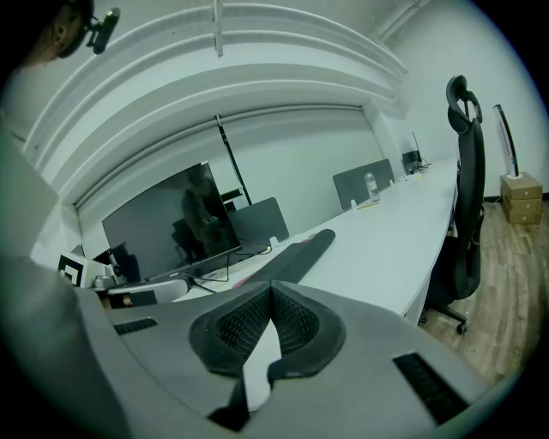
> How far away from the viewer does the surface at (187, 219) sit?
Approx. 43 centimeters
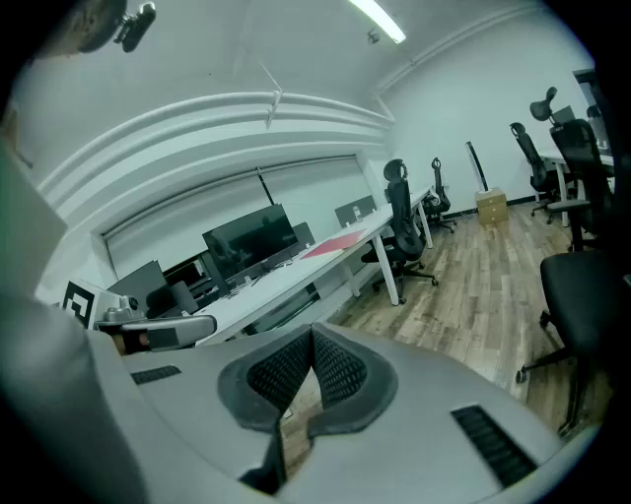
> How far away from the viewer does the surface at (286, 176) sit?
Approx. 167 centimeters
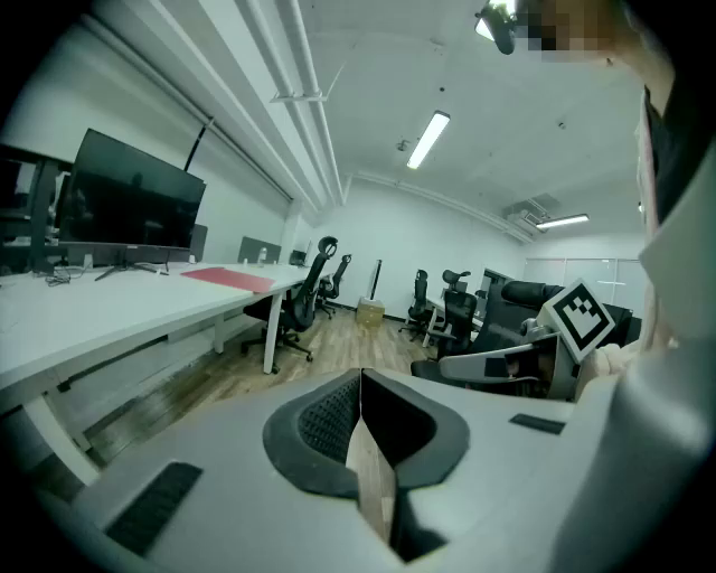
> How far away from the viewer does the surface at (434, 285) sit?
Approx. 348 centimeters
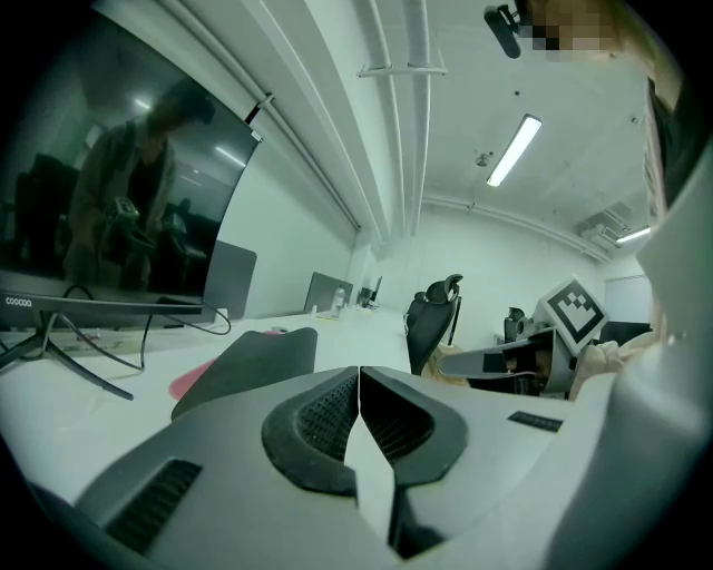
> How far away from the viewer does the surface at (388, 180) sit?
Approx. 182 centimeters
